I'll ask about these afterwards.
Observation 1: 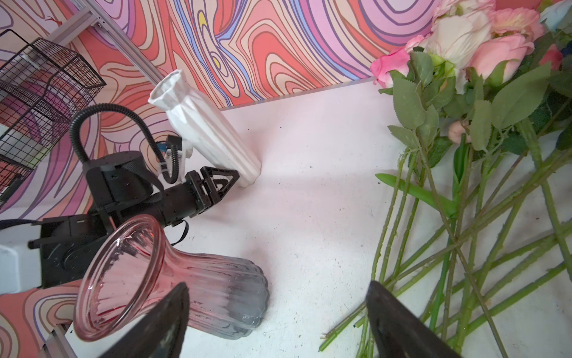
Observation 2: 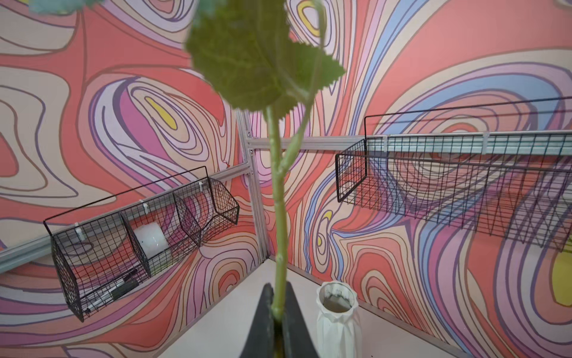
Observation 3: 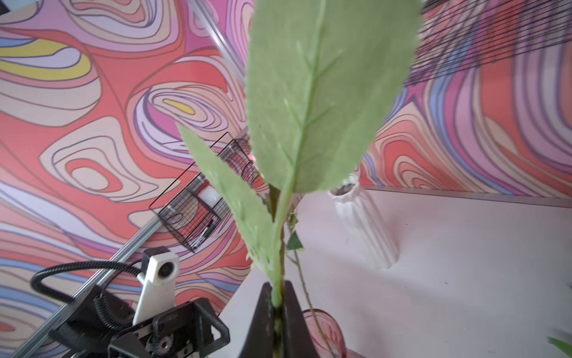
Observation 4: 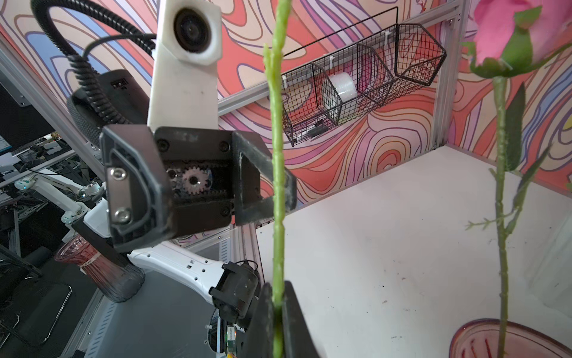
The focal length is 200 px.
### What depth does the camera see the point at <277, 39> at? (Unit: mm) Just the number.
79

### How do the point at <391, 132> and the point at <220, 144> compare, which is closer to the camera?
point at <220, 144>

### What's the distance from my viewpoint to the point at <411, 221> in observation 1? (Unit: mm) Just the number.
277

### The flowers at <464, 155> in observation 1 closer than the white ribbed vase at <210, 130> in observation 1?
yes

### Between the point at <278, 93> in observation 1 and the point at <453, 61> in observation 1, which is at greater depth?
point at <278, 93> in observation 1

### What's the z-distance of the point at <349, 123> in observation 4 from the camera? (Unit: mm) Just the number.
645

